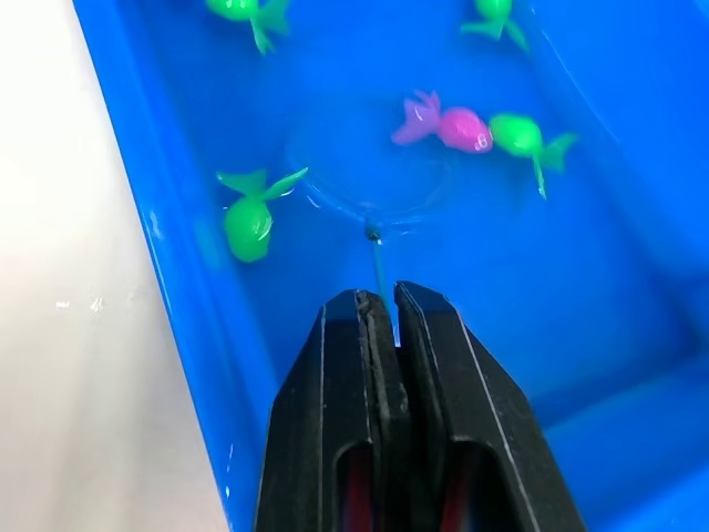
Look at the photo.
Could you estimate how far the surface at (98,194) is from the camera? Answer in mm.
I'd estimate 156 millimeters.

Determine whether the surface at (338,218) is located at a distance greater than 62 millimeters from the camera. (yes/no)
yes

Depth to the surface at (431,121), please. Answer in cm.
The camera is 17.2 centimeters from the surface at (431,121).

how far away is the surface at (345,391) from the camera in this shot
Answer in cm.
It's about 6.0 centimeters away.

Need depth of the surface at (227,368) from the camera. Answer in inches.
The surface at (227,368) sits about 3.8 inches away.

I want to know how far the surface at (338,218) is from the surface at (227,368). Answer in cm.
It comes to 7.2 centimeters.

